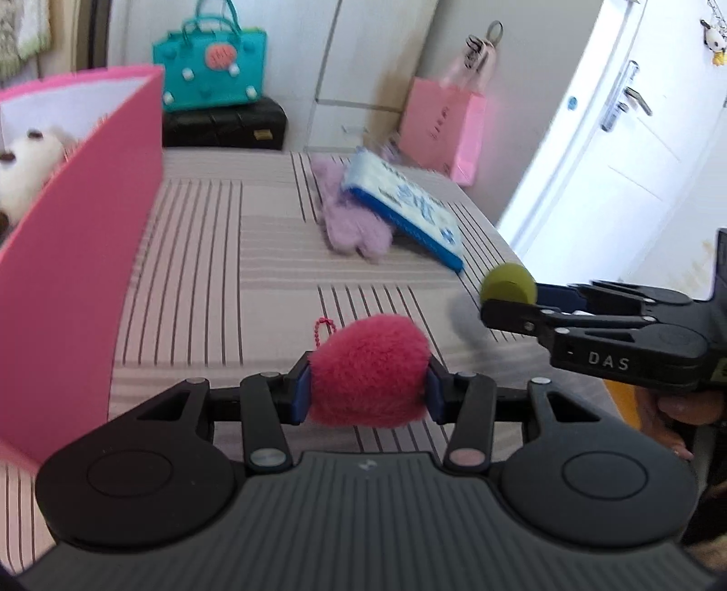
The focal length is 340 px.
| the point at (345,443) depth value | 16.0 cm |
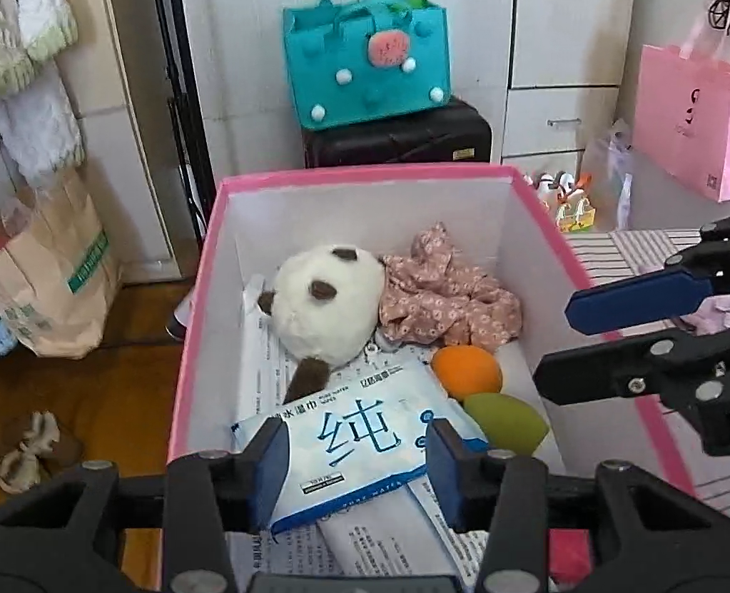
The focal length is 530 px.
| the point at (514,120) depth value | 122.5 cm |
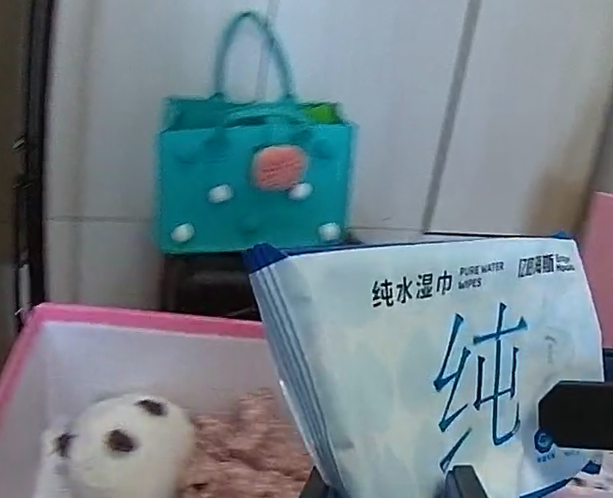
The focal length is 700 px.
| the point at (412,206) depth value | 131.4 cm |
